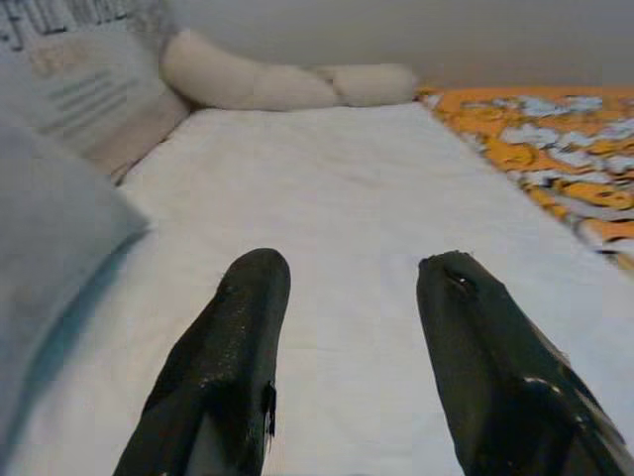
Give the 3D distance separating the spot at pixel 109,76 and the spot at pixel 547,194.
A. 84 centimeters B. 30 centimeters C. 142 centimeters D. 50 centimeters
A. 84 centimeters
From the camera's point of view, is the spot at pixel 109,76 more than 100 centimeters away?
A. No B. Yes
A. No
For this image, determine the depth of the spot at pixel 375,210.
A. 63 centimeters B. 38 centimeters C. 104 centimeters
A. 63 centimeters
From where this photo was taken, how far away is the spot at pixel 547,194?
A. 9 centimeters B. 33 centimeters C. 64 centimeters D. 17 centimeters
C. 64 centimeters
